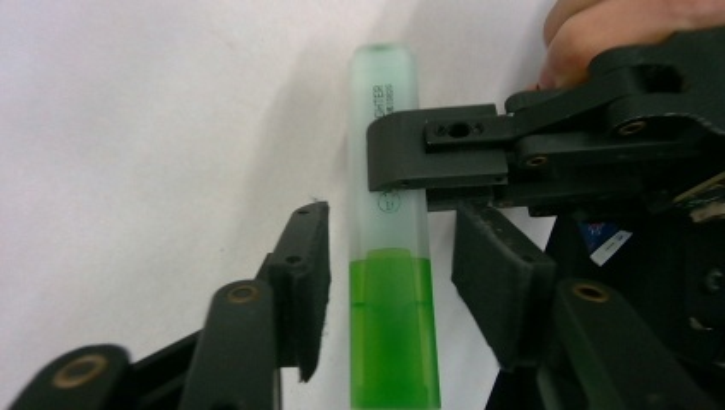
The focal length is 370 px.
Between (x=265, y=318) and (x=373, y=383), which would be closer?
(x=265, y=318)

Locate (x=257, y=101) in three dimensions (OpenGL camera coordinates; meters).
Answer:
(-0.048, 0.047, -0.169)

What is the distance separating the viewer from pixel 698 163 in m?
0.092

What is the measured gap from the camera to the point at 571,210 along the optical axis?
0.136m

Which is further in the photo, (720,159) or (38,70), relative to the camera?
(38,70)

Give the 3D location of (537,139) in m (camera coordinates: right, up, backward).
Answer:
(0.041, 0.015, -0.086)

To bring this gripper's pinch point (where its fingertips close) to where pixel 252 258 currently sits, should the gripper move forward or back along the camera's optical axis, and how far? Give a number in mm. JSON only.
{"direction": "forward", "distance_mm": 46}

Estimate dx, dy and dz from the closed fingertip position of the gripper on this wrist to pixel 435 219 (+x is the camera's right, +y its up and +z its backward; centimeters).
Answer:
(2.6, 0.0, -7.1)

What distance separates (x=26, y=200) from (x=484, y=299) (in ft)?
0.552

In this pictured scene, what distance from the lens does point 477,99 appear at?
7.90 inches

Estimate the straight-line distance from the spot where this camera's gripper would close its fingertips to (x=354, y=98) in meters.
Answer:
0.047

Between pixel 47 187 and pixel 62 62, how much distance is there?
52 millimetres

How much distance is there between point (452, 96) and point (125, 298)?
0.177 meters

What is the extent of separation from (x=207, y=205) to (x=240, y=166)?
0.022 m

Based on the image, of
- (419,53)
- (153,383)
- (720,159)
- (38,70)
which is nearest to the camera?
(153,383)

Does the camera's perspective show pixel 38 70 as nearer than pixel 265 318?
No

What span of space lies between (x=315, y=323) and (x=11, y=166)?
0.145 metres

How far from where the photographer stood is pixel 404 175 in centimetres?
9.0

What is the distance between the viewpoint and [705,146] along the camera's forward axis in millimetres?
83

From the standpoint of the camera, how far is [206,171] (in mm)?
160

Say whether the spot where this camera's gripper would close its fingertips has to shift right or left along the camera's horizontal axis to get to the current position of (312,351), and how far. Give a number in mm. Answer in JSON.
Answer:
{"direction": "left", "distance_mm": 20}

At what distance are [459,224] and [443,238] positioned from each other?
0.293ft

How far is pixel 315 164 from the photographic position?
0.173 meters

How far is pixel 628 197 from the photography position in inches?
4.52

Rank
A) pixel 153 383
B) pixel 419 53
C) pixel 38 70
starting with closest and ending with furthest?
pixel 153 383, pixel 38 70, pixel 419 53

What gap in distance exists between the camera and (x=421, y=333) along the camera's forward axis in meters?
0.107

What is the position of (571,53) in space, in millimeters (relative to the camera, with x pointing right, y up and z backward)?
(68, 49, -119)
